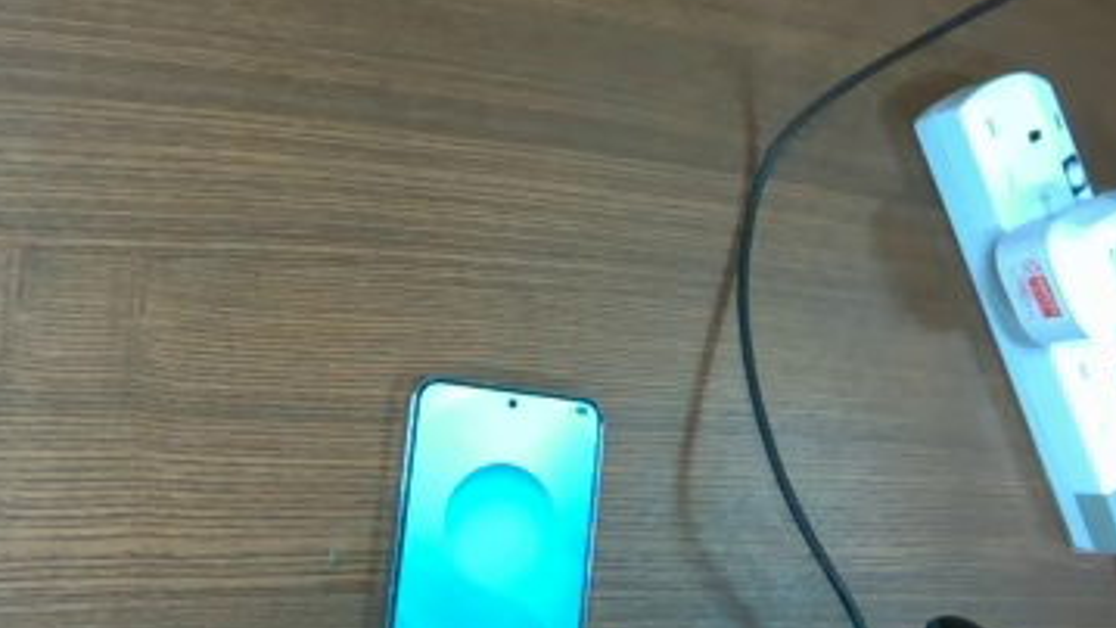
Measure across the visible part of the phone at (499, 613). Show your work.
True span: about 6.8 cm
Edge pixels: (391, 602), (583, 622)
Span in the image = sqrt((583 - 391)^2 + (622 - 602)^2) = 193 px
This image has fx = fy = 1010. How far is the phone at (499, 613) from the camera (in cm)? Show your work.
Depth = focal length * true span / span in the image = 1010 * 6.8 / 193 = 35.6 cm
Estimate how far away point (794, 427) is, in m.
0.39
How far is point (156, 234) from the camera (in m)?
0.32
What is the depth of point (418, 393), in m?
0.34
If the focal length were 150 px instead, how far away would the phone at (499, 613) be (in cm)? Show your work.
Depth = focal length * true span / span in the image = 150 * 6.8 / 193 = 5.3 cm
